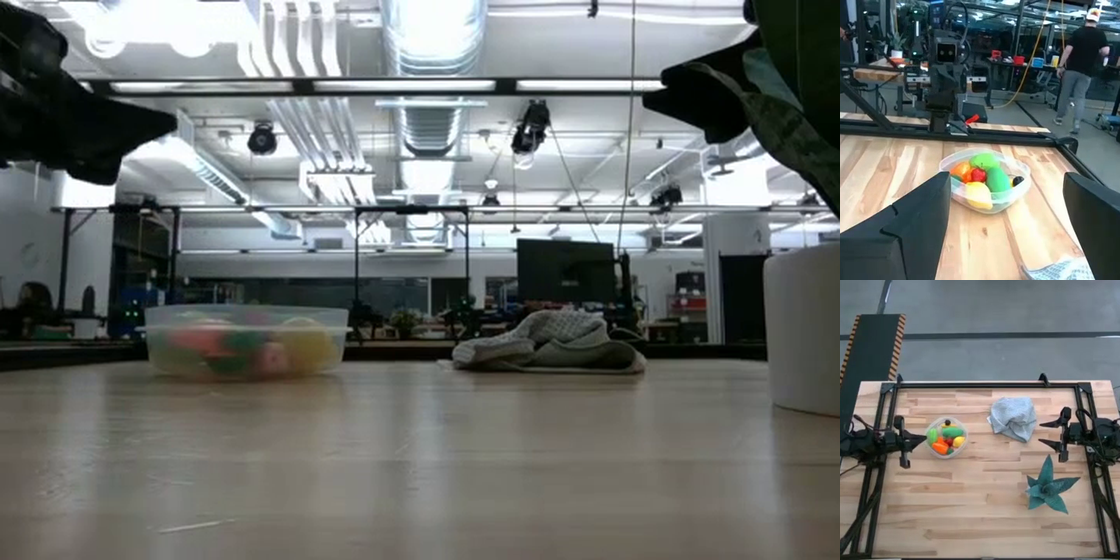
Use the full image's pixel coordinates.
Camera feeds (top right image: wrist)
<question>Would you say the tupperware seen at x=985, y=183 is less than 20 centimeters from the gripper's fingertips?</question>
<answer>No.</answer>
